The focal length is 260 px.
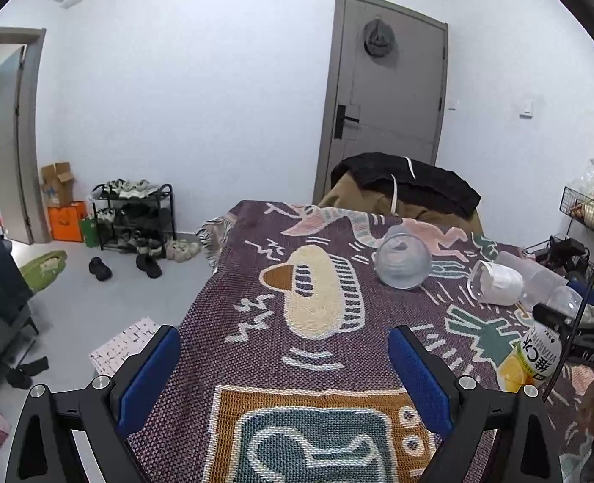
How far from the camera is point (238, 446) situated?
0.471 feet

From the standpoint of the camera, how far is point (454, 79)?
1345mm

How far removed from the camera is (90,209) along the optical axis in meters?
1.657

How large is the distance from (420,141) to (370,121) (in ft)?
1.367

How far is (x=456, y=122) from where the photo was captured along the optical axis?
4.610 ft

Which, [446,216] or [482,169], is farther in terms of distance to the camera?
[482,169]

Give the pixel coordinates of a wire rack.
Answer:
[589, 212]

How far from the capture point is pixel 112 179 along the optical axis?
164.5cm

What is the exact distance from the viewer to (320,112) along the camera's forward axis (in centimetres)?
157.3

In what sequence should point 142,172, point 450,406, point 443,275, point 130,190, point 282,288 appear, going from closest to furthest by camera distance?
point 450,406 < point 282,288 < point 443,275 < point 130,190 < point 142,172

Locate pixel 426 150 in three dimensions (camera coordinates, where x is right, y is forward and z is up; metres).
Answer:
(0.969, 1.692, 0.686)

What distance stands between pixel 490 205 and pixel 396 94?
96.8 centimetres

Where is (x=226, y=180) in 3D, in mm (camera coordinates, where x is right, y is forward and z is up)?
(-489, 1735, 430)

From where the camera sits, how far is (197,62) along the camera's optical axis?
4.438 ft

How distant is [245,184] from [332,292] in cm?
154.2

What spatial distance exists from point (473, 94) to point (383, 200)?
4.164 feet

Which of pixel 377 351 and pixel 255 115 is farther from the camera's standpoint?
pixel 255 115

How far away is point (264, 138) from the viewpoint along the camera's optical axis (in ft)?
5.350

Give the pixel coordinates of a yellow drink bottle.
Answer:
(529, 360)
